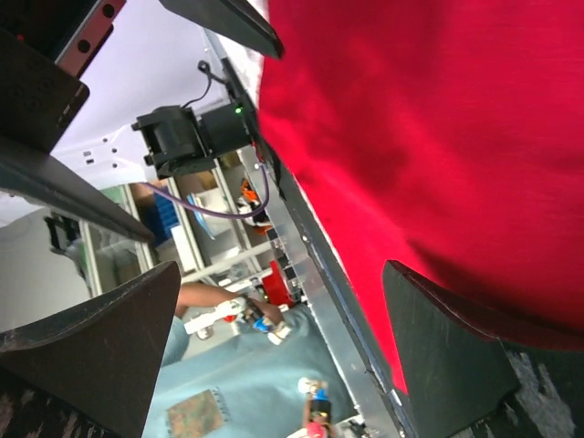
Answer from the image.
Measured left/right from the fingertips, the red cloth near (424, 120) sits 4.8 centimetres to the right.
